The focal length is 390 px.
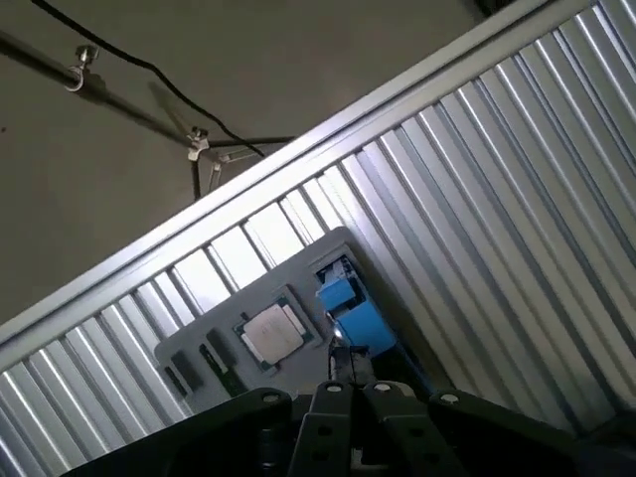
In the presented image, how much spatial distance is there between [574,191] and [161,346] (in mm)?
391

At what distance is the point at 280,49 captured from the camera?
3.676 feet

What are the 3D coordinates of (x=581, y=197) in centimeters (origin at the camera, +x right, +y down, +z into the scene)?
(23.1, -3.8, 34.0)

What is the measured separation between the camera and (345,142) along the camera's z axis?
1.121 ft

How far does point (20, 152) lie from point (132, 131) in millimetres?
343

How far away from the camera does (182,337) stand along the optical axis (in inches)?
13.46

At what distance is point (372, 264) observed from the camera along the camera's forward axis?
13.56 inches

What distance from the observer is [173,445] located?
82 mm

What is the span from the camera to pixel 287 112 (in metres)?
1.124

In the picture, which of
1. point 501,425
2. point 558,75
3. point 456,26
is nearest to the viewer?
point 501,425

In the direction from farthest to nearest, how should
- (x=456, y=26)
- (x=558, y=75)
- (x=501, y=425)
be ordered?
(x=456, y=26), (x=558, y=75), (x=501, y=425)

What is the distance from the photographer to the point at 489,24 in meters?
0.335

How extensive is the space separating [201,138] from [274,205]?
0.552 meters

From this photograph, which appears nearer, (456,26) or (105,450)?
(105,450)

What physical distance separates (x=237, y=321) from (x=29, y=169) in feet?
3.817

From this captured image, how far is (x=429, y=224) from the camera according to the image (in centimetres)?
34.5

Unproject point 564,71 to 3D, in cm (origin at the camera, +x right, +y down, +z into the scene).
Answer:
(21.5, -14.9, 33.7)

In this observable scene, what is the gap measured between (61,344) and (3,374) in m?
0.060

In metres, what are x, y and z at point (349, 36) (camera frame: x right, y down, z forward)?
(0.085, -0.592, 1.119)

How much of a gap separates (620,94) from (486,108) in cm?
11.7

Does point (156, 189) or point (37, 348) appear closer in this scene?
point (37, 348)

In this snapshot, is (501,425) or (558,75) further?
(558,75)

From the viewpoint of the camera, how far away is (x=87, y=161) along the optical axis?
113.8 centimetres
